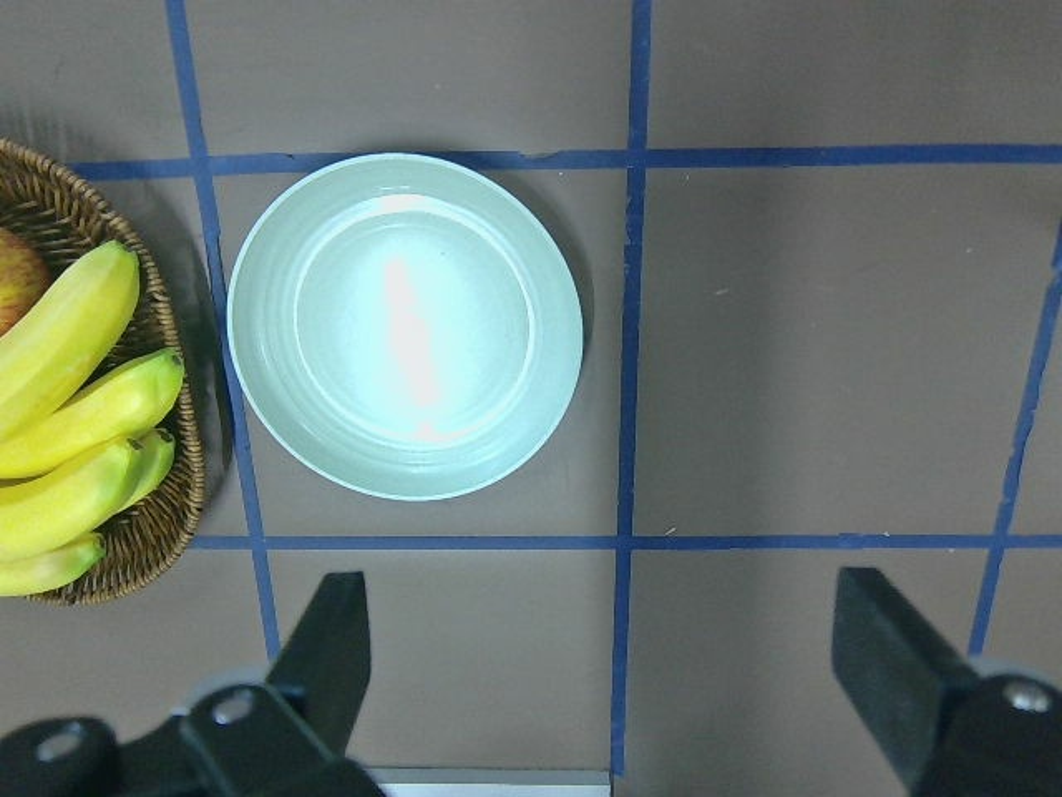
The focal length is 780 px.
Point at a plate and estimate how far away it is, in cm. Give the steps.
Pixel: (407, 319)
Endpoints: (276, 199), (532, 455)
Size in the image = √((532 - 276)² + (455 - 199)²) = 362 px
Physical size ≈ 19.6 cm
Distance from the camera = focal length × physical size / size in the image = 780 × 19.6 / 362 = 42.2 cm
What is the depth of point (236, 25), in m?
0.400
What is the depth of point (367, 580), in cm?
51.3
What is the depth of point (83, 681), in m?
0.548
